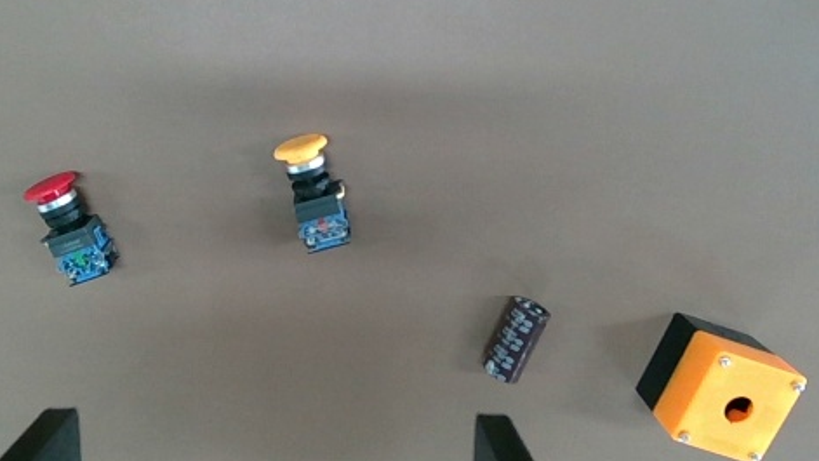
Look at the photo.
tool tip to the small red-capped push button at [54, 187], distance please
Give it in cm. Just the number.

36.9

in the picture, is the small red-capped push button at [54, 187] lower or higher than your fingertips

higher

